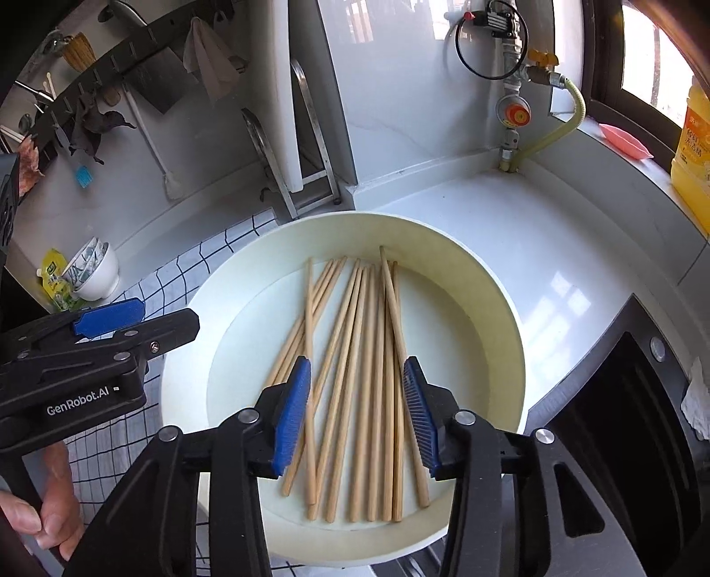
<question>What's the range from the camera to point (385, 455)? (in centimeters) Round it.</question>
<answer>18</answer>
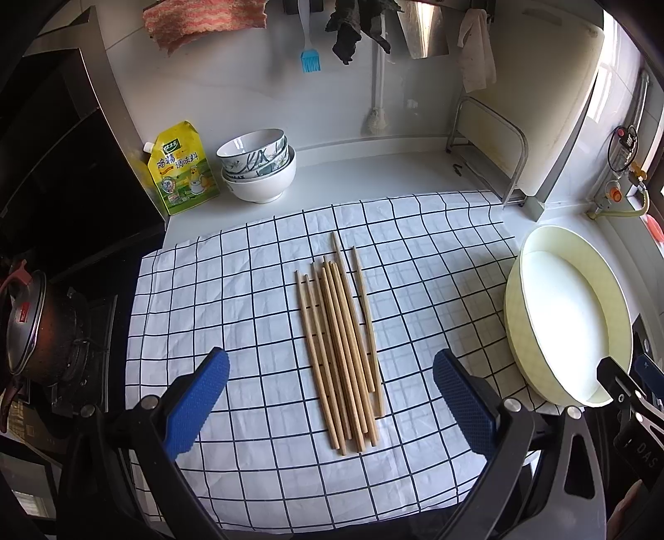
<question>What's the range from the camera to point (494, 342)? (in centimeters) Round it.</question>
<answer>28</answer>
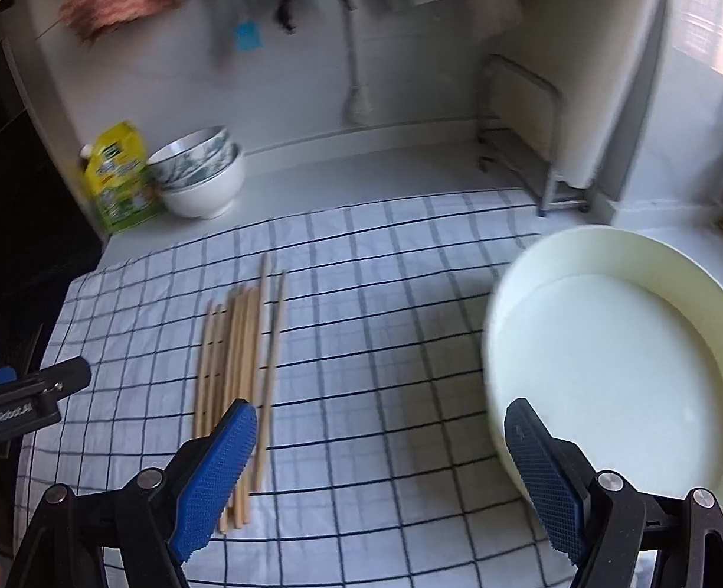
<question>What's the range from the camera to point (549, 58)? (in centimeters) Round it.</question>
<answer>31</answer>
